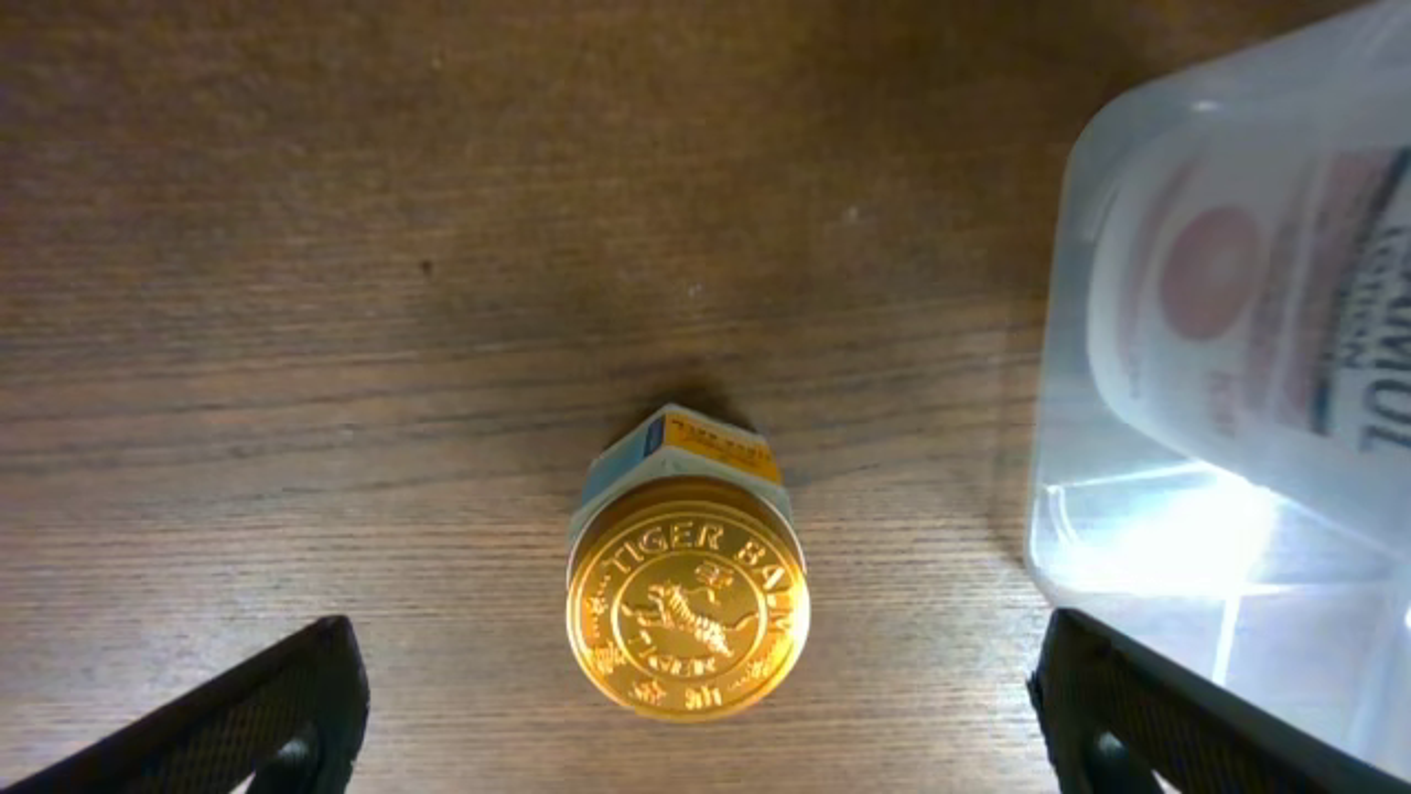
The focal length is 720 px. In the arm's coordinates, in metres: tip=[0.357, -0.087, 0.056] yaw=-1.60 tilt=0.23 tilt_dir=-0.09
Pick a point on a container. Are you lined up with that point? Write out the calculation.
Container: at (688, 587)
Going straight down, the gripper lands at: (701, 595)
Error right in the picture ≈ -0.002 m
Error up in the picture ≈ 0.002 m
Picture right, in the arm's axes = (cos(yaw), sin(yaw)) = (cos(-1.60), sin(-1.60)) = (-0.029, -1.000)
Picture up, in the arm's axes = (-sin(yaw), cos(yaw)) = (1.000, -0.029)
Move = error right * picture right + error up * picture up = -0.002 * (-0.029, -1.000) + 0.002 * (1.000, -0.029) = (0.002, 0.002) m
Target = tip + move = (0.357, -0.087) + (0.002, 0.002) = (0.359, -0.085) m
Distance to move = sqrt(0.002^2 + 0.002^2) = 0.003 m
Lined up (within 0.02 m)? 0.003 < 0.02, so yes
